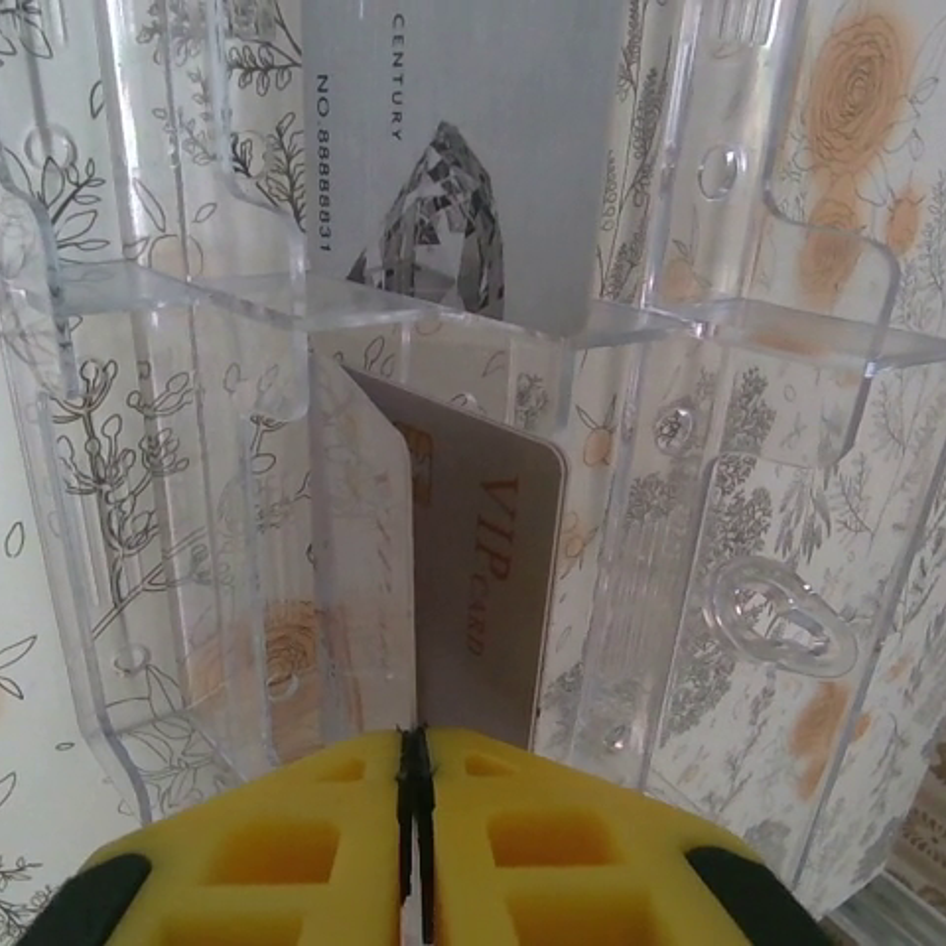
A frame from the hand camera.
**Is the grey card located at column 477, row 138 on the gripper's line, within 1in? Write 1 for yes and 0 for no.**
0

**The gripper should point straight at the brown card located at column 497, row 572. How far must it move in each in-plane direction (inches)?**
0.5 right and 0.5 up

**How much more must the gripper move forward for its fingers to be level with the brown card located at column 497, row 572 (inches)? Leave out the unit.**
0.9

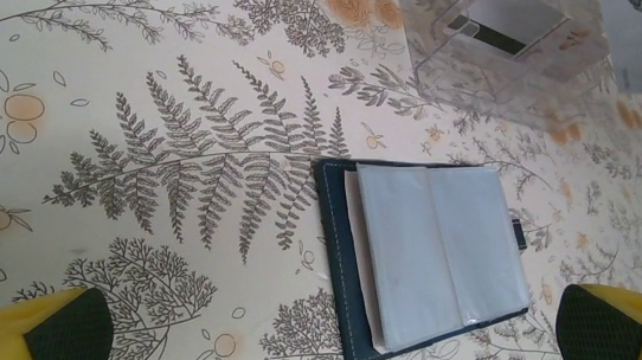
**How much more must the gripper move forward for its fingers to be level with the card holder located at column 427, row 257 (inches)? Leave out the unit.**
5.3

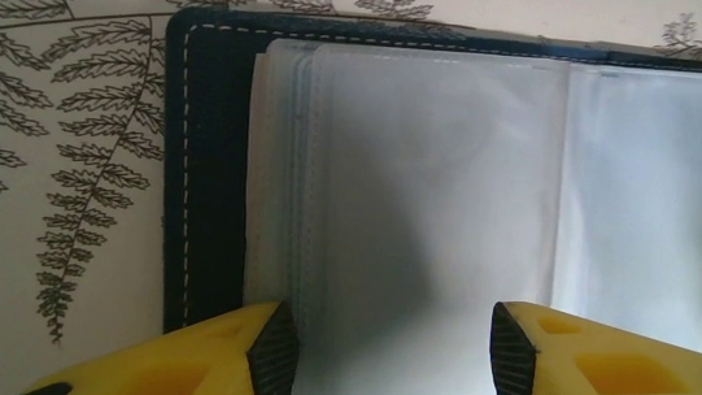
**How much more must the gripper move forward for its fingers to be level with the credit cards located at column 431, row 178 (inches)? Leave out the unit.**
0.7

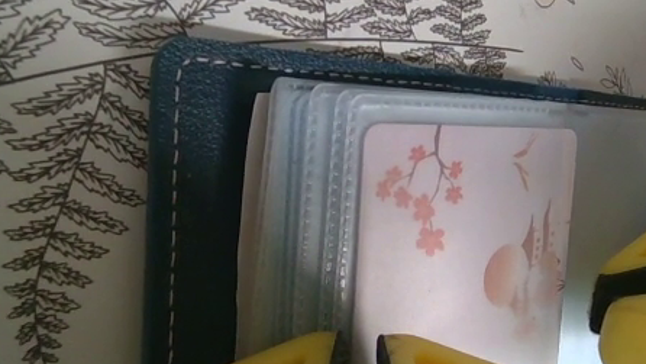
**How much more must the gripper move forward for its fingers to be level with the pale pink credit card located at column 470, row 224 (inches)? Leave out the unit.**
0.8

